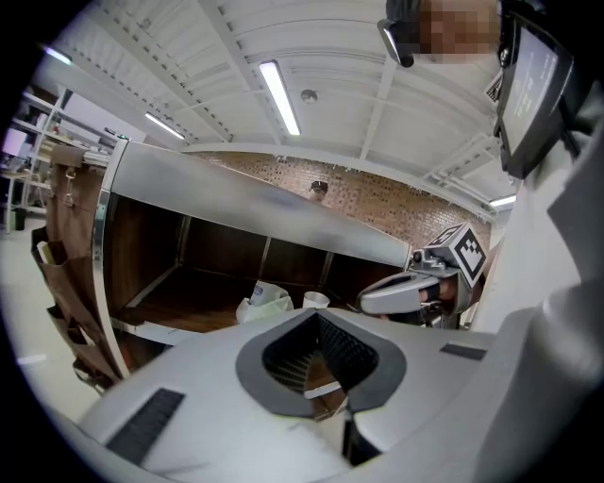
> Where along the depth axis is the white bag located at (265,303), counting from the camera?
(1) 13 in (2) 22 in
1
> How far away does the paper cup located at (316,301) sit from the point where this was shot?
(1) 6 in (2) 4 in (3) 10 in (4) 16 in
4
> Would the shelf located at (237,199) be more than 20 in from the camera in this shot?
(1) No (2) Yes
1
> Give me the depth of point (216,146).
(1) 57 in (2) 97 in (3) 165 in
2
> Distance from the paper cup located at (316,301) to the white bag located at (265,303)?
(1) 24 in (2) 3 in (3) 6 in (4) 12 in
3
